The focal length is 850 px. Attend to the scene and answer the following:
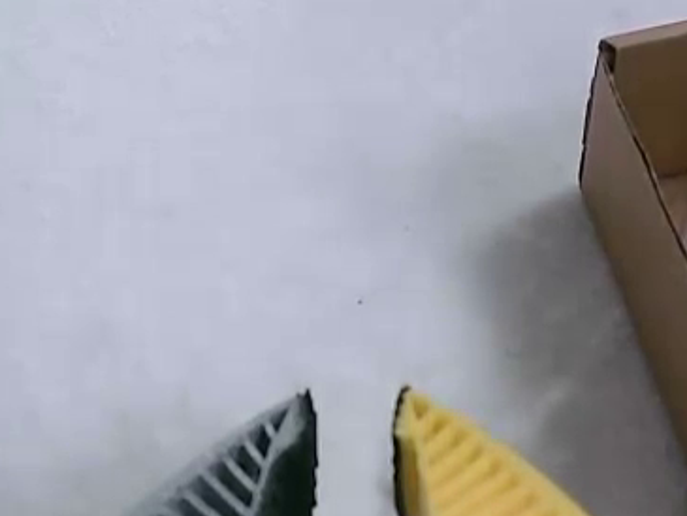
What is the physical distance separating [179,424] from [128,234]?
0.193 feet

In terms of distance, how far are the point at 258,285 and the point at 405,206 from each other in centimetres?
4.5

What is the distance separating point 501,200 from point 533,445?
68mm

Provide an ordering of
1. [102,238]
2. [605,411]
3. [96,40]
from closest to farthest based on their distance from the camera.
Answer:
[605,411]
[102,238]
[96,40]

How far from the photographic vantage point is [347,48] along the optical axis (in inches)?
10.33

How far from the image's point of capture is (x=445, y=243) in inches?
8.68

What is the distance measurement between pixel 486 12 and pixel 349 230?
91 millimetres

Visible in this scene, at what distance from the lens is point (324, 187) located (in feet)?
0.77

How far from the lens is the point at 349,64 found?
259mm

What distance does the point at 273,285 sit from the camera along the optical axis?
0.22 metres

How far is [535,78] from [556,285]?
0.07m

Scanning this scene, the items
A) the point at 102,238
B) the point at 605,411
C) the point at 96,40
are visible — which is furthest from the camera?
the point at 96,40

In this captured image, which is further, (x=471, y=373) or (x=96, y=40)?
(x=96, y=40)

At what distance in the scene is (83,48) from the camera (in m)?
0.28

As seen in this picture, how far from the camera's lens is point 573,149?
232 mm

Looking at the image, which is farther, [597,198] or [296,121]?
[296,121]

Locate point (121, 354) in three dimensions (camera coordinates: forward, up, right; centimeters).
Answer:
(21.3, -2.4, -5.5)

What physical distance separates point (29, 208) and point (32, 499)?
0.09 metres

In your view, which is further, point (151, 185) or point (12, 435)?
point (151, 185)

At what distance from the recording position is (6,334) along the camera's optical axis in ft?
0.72

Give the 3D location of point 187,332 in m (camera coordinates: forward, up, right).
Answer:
(0.215, -0.019, -0.039)

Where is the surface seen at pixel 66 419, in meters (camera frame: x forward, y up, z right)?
(0.206, -0.038, -0.066)

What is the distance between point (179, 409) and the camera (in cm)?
20.4
